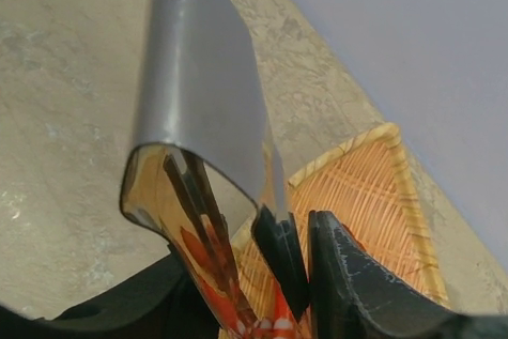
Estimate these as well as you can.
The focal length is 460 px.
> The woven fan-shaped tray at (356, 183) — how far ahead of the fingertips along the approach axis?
12.1 centimetres.
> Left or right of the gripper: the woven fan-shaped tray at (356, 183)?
Right.
